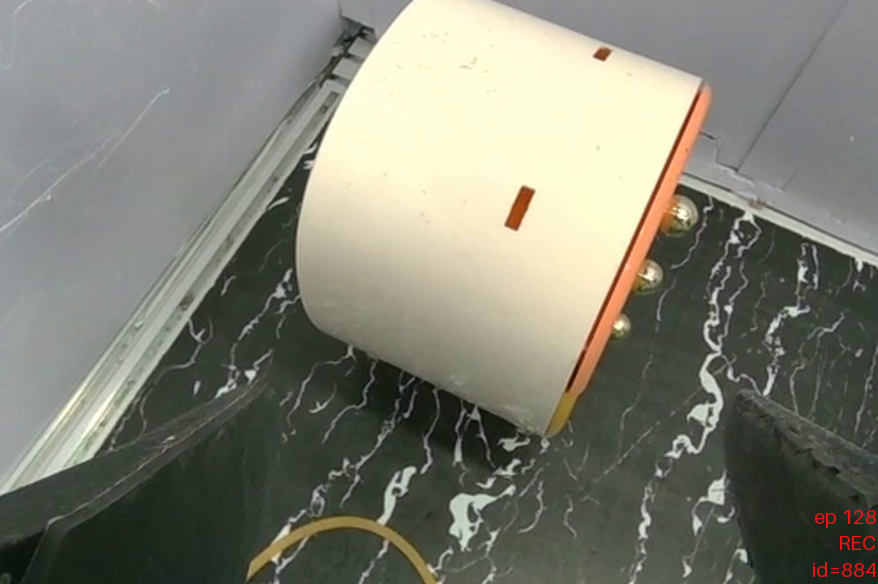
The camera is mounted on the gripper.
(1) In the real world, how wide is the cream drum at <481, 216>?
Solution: approx. 6.8 inches
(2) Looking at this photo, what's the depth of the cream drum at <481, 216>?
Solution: approx. 14.9 inches
